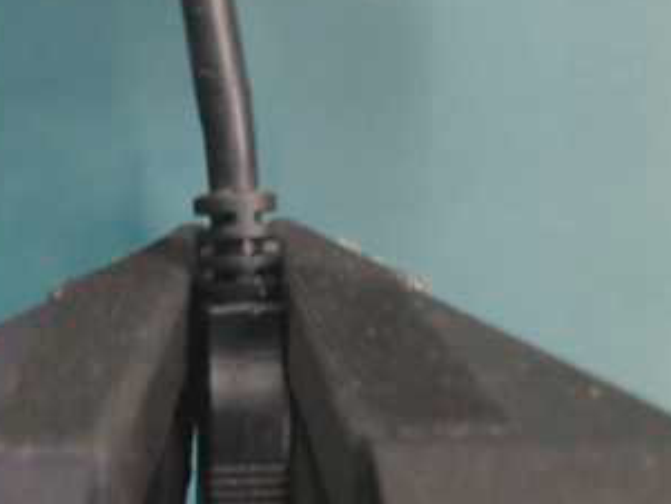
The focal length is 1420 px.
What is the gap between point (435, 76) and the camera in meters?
0.188

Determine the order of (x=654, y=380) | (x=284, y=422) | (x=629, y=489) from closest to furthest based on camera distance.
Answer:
(x=629, y=489) < (x=284, y=422) < (x=654, y=380)

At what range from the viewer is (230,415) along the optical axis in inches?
5.19

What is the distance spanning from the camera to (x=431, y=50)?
0.188 m

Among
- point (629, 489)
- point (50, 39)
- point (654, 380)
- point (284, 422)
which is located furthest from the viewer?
point (654, 380)

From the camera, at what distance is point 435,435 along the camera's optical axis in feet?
0.269

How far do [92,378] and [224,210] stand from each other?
0.164 ft

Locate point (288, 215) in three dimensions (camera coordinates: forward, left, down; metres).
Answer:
(0.185, 0.006, -0.005)

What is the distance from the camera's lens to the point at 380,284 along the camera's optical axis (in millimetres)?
121

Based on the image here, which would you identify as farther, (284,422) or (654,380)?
(654,380)

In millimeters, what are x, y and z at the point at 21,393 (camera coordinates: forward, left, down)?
(89, 20, 9)

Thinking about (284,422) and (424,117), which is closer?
(284,422)

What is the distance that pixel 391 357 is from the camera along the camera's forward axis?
0.099m

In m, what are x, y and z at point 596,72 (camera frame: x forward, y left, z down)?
(0.193, -0.035, -0.024)

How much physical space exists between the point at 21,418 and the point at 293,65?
0.107 m

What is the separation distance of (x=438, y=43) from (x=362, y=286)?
0.245 feet

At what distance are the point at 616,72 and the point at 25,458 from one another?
0.133 m

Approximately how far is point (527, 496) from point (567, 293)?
12.1cm

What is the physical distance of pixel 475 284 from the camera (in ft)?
0.628

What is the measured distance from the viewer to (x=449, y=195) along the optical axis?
190mm

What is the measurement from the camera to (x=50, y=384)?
9.1 cm

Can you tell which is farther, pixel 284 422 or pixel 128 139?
pixel 128 139
